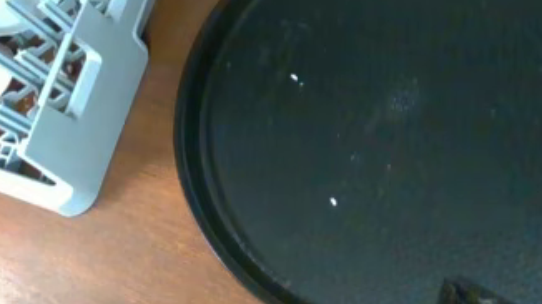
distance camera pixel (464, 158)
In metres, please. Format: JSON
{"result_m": 0.406}
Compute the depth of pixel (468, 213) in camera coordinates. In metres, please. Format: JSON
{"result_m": 0.395}
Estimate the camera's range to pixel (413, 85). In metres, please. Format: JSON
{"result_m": 0.433}
